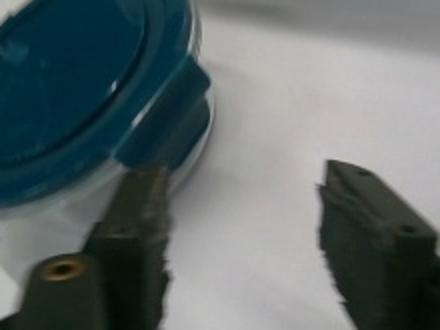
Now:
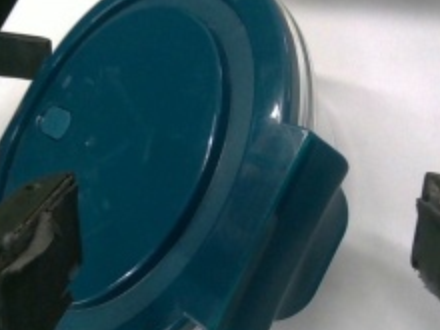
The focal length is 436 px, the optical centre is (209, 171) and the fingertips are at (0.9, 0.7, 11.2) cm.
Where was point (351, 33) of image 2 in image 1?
[238, 37]
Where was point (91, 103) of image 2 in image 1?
[47, 39]
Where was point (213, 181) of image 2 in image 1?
[130, 79]
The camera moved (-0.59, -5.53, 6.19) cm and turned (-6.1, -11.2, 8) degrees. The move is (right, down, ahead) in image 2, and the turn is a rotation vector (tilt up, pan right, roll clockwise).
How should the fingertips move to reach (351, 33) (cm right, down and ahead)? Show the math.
Same point in image 1: (238, 37)
Lens distortion: small
Corrected for the turn = (238, 37) rotated by (6.1, 11.2, -8) degrees = (305, -30)
Parallax in y = -30 - 33 = -63 px
Pixels from centre = -30 - 171 = -201 px
Depth = (focal length * move down - pixels from centre * move ahead) / parallax = (436 * (-5.53) - (-201) * 6.19) / (-63) = (-2411.08 - (-1244.19)) / (-63) = -1166.89 / (-63) = 18.5 cm
Right of the camera = (x - centre x) * depth / focal length = (351 - 209) * 18.5 / 436 = 6.0 cm
Down from the camera = (y - centre y) * depth / focal length = (33 - 171) * 18.5 / 436 = -5.9 cm
From the fingertips = (right, down, depth) - fingertips = (6.0, -5.9, 18.5) - (0.9, 0.7, 11.2) = (5.1, -6.6, 7.3) cm
Between the fingers? no
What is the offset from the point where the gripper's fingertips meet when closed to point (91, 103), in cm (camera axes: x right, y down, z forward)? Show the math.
Same point in image 1: (47, 39)
Lens distortion: small
Corrected for the turn = (47, 39) rotated by (6.1, 11.2, -8) degrees = (115, 13)
Parallax in y = 13 - 103 = -90 px
Pixels from centre = 13 - 171 = -158 px
Depth = (focal length * move down - pixels from centre * move ahead) / parallax = (436 * (-5.53) - (-158) * 6.19) / (-90) = (-2411.08 - (-978.02)) / (-90) = -1433.06 / (-90) = 15.9 cm
Right of the camera = (x - centre x) * depth / focal length = (91 - 209) * 15.9 / 436 = -4.3 cm
Down from the camera = (y - centre y) * depth / focal length = (103 - 171) * 15.9 / 436 = -2.5 cm
From the fingertips = (right, down, depth) - fingertips = (-4.3, -2.5, 15.9) - (0.9, 0.7, 11.2) = (-5.2, -3.2, 4.7) cm
Between the fingers? no
